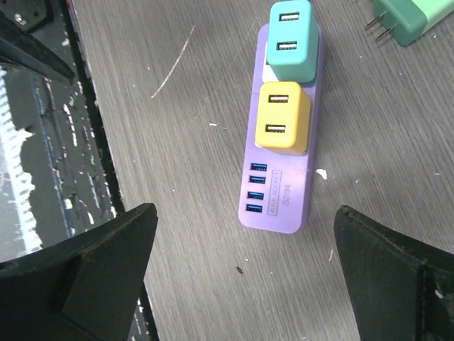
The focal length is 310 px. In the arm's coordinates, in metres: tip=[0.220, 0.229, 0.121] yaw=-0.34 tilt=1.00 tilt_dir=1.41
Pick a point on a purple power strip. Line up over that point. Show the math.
Purple power strip: pixel (284, 190)
Spot straight below the gripper: (274, 209)
Error right in the picture ~ 0.008 m
Error up in the picture ~ 0.013 m
Picture right, in the arm's axes = (cos(yaw), sin(yaw)) = (cos(-0.34), sin(-0.34)) = (0.943, -0.333)
Picture up, in the arm's axes = (-sin(yaw), cos(yaw)) = (0.333, 0.943)
Move = error right * picture right + error up * picture up = 0.008 * (0.943, -0.333) + 0.013 * (0.333, 0.943) = (0.012, 0.010) m
New position = tip + move = (0.220, 0.229) + (0.012, 0.010) = (0.232, 0.239) m
Length of the move = sqrt(0.012**2 + 0.010**2) = 0.016 m
Lined up already (within 0.02 m)? 0.016 < 0.02, so yes
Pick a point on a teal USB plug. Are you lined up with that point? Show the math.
Teal USB plug: pixel (293, 40)
Spot straight below the gripper: (274, 209)
Error right in the picture ~ 0.022 m
Error up in the picture ~ 0.099 m
Picture right, in the arm's axes = (cos(yaw), sin(yaw)) = (cos(-0.34), sin(-0.34)) = (0.943, -0.333)
Picture up, in the arm's axes = (-sin(yaw), cos(yaw)) = (0.333, 0.943)
Move = error right * picture right + error up * picture up = 0.022 * (0.943, -0.333) + 0.099 * (0.333, 0.943) = (0.054, 0.086) m
New position = tip + move = (0.220, 0.229) + (0.054, 0.086) = (0.274, 0.315) m
Length of the move = sqrt(0.054**2 + 0.086**2) = 0.102 m
Lined up (within 0.02 m)? 0.102 >= 0.02, so no
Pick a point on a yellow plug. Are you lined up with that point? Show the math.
Yellow plug: pixel (284, 101)
Spot straight below the gripper: (274, 209)
Error right in the picture ~ 0.017 m
Error up in the picture ~ 0.064 m
Picture right, in the arm's axes = (cos(yaw), sin(yaw)) = (cos(-0.34), sin(-0.34)) = (0.943, -0.333)
Picture up, in the arm's axes = (-sin(yaw), cos(yaw)) = (0.333, 0.943)
Move = error right * picture right + error up * picture up = 0.017 * (0.943, -0.333) + 0.064 * (0.333, 0.943) = (0.037, 0.055) m
New position = tip + move = (0.220, 0.229) + (0.037, 0.055) = (0.257, 0.284) m
Length of the move = sqrt(0.037**2 + 0.055**2) = 0.066 m
Lined up (within 0.02 m)? 0.066 >= 0.02, so no
